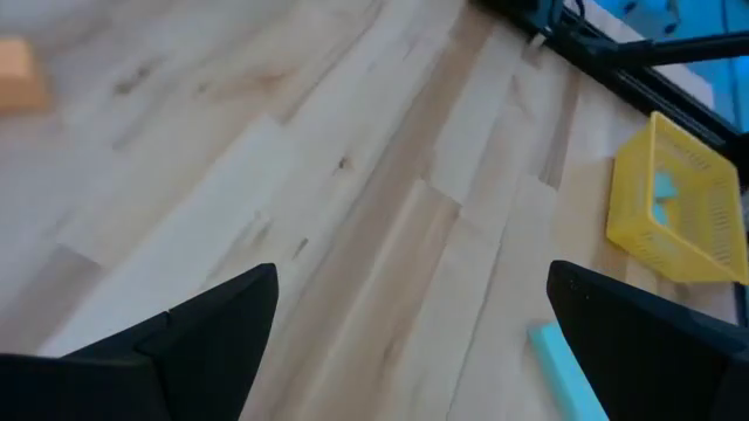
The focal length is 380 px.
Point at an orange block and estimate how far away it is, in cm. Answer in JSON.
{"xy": [25, 92], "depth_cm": 22.3}
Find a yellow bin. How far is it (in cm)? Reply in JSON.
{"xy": [691, 249], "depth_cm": 31.9}
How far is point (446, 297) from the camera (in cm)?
28.0
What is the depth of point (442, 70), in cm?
38.7
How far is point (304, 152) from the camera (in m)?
0.29
